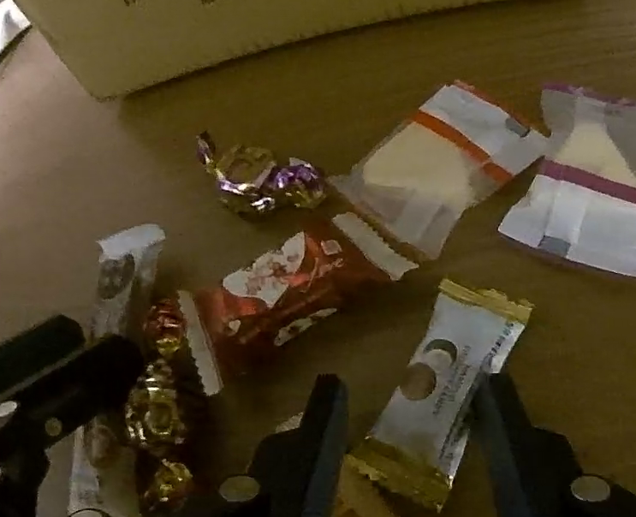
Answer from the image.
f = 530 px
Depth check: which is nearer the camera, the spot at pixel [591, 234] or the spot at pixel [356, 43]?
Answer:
spot at pixel [591, 234]
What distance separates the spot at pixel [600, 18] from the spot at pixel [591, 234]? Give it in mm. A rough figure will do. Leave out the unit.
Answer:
96
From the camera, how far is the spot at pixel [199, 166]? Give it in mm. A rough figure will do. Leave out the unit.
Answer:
195
